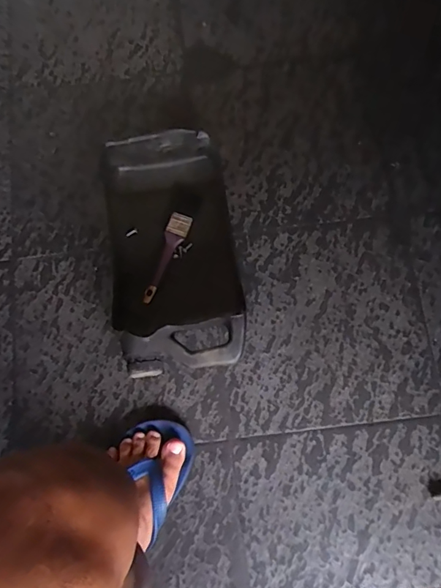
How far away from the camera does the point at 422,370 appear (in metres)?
0.642

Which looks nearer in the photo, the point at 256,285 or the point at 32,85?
the point at 256,285

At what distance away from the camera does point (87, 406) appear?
25.26 inches

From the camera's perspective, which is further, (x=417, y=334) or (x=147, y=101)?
(x=147, y=101)

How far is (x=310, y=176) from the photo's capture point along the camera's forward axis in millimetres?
709

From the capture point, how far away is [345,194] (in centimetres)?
70.1

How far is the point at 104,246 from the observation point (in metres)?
0.684

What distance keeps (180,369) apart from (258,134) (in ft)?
1.267

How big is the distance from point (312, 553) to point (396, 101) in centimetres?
66.7

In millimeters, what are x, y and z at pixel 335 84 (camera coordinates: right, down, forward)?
(187, -339, 743)

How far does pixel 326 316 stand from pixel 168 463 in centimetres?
29.7

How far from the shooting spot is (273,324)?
2.177 ft

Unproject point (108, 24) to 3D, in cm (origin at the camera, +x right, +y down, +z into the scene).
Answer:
(-18.9, -45.3, 77.0)

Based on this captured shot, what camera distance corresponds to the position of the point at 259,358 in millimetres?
653

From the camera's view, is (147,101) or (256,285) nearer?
(256,285)

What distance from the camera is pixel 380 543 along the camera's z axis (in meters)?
0.592

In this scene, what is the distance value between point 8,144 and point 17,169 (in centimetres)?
4.1

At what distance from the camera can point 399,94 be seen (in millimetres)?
722

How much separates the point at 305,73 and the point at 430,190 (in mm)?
278

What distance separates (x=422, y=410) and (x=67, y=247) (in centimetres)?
55.9

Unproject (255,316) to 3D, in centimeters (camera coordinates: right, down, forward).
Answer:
(5.0, 3.2, 66.6)
